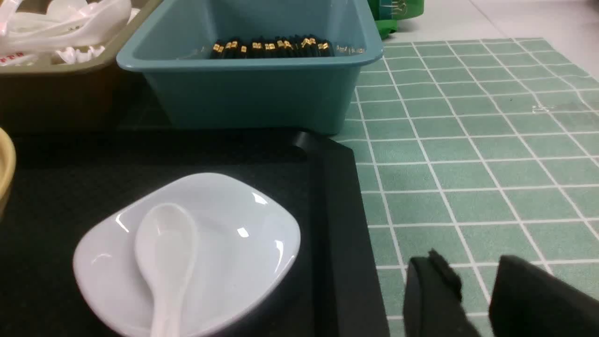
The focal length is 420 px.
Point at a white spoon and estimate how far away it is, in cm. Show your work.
Position in the image: (164, 253)
Edge pixels: (140, 270), (192, 270)
Size in the image = 192 - 140 = 52 px
True size ≈ 3.3 cm
Depth = focal length · true size / size in the image = 420 · 3.3 / 52 = 26.7 cm
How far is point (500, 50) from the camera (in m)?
0.525
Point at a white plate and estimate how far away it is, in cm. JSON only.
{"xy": [220, 244], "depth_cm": 28.1}
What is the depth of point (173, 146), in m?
0.388
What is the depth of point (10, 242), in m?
0.307
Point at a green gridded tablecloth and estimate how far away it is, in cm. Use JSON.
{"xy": [468, 154], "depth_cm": 36.7}
